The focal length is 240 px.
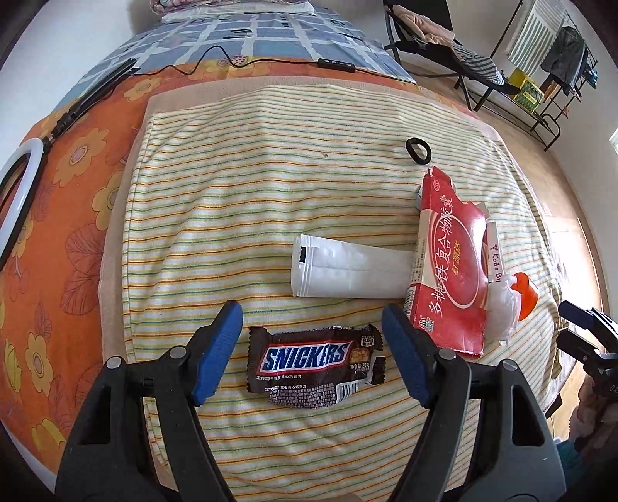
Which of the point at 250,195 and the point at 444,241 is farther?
the point at 250,195

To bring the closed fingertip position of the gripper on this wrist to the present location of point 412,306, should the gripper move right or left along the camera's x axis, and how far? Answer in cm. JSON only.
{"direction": "right", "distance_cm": 6.4}

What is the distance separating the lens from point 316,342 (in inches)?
5.06

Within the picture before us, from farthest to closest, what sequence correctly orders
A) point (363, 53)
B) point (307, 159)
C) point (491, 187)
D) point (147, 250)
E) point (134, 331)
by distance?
point (363, 53) > point (491, 187) > point (307, 159) > point (147, 250) > point (134, 331)

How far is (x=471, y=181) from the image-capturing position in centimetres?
24.2

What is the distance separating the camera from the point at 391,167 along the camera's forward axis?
217mm

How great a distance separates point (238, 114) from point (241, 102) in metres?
0.023

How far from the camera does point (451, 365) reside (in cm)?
6.3

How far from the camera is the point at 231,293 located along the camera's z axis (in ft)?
0.471

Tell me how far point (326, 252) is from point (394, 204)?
8.8cm

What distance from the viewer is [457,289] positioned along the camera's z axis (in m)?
0.143

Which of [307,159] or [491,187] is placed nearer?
[307,159]

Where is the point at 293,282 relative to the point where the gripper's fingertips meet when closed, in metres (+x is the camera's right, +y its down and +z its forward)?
(-0.010, -0.011, 0.015)

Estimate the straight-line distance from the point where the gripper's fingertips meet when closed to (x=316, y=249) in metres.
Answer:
0.036

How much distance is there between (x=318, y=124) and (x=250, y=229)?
5.29 inches

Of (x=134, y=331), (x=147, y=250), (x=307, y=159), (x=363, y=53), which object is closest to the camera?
(x=134, y=331)

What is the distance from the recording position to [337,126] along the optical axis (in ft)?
0.741

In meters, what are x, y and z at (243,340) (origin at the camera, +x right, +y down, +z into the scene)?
(-0.040, 0.059, 0.133)

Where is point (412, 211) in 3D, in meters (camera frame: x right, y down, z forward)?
(0.092, -0.029, 0.198)

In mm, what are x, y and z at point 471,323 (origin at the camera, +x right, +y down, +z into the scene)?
(117, 57, 136)

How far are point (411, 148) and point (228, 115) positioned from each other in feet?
0.628

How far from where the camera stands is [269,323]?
14.0 centimetres

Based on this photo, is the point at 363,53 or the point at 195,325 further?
the point at 363,53

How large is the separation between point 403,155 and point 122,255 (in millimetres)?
277

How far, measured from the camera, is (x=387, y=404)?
12.9 centimetres

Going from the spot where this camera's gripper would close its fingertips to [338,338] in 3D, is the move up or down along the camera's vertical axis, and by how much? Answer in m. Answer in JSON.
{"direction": "down", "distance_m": 0.022}

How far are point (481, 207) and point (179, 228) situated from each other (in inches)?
10.58
